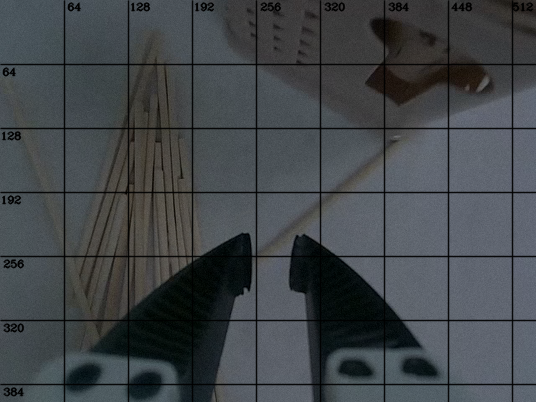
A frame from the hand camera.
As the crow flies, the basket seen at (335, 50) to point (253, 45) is 8.4 cm.
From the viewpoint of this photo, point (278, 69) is 25.1 cm away.
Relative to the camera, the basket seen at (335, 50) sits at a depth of 17.2 cm.
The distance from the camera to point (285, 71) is 24.7 cm.
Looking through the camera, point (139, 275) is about 25.2 cm away.
